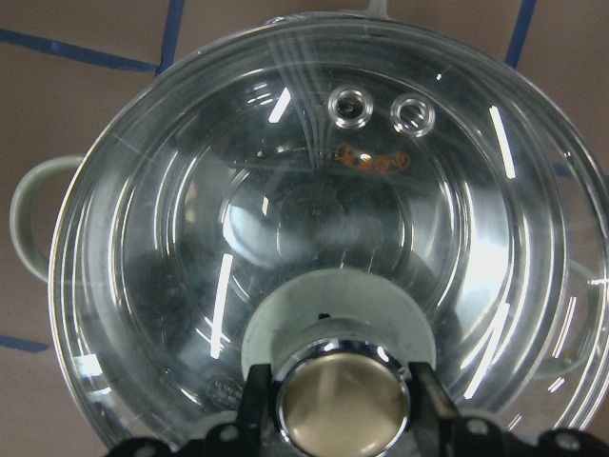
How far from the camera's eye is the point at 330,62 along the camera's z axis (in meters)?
0.185

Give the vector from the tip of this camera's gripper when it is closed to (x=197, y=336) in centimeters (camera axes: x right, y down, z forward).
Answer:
(-6.7, -0.3, 6.5)

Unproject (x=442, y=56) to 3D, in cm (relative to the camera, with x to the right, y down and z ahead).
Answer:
(5.5, -6.9, 17.6)

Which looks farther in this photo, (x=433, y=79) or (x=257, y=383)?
(x=433, y=79)

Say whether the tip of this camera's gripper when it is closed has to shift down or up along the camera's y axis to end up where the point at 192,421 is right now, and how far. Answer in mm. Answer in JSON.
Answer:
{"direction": "down", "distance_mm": 36}

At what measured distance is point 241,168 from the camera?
21.1cm

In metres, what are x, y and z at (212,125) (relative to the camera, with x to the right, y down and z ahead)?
(-0.042, -0.047, 0.199)

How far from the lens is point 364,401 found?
13.2 centimetres

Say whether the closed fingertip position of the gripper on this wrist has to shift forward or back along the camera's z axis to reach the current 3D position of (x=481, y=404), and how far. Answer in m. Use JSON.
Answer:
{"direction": "forward", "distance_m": 0.050}

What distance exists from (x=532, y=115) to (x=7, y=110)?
13.54 inches

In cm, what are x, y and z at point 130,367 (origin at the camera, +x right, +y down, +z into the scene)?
(-8.1, 6.4, 20.5)

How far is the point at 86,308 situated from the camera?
0.630 ft

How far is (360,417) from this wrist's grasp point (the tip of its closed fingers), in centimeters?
2.8

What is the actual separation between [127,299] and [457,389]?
164mm

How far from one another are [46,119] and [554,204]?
334mm

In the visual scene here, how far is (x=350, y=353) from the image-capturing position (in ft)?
0.430

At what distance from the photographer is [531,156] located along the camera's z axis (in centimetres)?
18.9

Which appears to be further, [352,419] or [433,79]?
[433,79]

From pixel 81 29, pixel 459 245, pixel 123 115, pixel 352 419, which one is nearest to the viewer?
pixel 352 419

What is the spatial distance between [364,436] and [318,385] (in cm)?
2.1

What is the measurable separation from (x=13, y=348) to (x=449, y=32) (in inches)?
16.55

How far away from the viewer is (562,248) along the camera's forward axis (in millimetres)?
199

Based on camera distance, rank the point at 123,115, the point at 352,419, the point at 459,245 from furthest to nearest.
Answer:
1. the point at 459,245
2. the point at 123,115
3. the point at 352,419

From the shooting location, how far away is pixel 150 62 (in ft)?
1.040

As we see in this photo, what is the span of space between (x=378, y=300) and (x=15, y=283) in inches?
12.62

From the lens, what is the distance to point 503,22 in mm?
316
